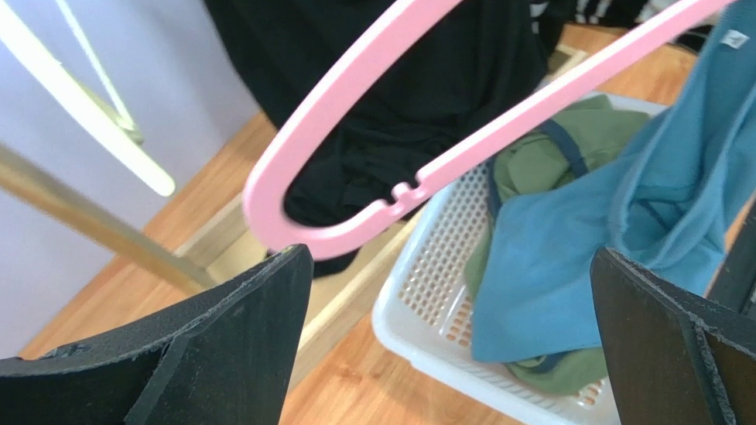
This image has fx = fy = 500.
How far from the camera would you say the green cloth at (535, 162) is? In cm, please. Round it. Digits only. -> 55
